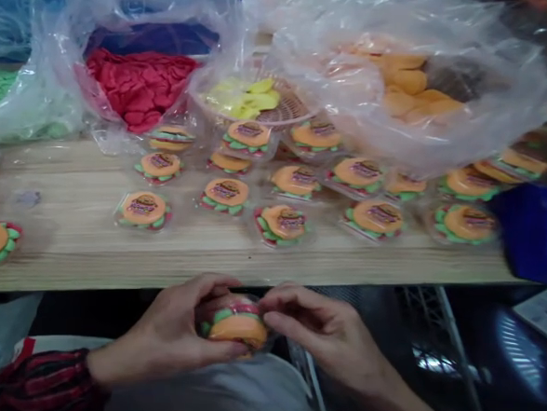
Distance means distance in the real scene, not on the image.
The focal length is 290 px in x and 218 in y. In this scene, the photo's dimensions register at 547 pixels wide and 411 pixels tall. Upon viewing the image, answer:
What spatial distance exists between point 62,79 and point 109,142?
13.9 centimetres

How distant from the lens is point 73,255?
32.9cm

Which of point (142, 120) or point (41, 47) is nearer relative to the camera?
point (41, 47)

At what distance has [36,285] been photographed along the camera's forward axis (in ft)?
0.994

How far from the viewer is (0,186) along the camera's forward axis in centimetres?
33.3

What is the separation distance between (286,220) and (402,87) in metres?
0.414

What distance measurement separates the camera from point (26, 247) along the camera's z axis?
0.314 metres

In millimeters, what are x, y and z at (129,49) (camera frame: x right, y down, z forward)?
(-262, -397, 469)

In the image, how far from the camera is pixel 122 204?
0.346 meters

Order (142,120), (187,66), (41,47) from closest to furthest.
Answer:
(41,47) < (142,120) < (187,66)

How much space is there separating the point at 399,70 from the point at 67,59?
0.558m

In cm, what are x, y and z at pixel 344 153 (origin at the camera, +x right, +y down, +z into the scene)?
(9.7, -10.2, 47.6)

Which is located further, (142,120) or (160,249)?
(142,120)

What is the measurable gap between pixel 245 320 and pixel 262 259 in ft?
0.424

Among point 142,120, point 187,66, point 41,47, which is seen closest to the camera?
point 41,47

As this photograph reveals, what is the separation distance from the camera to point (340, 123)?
0.450 meters

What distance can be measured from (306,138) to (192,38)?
1.069 feet

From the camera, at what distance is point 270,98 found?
0.552 meters

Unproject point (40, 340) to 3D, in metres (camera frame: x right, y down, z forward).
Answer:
(-0.314, 0.253, 0.354)

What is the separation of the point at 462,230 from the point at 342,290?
0.546 metres

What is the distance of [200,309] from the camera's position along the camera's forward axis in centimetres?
28.6

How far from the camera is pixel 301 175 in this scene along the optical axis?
435mm

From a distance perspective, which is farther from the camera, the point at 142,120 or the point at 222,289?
the point at 142,120
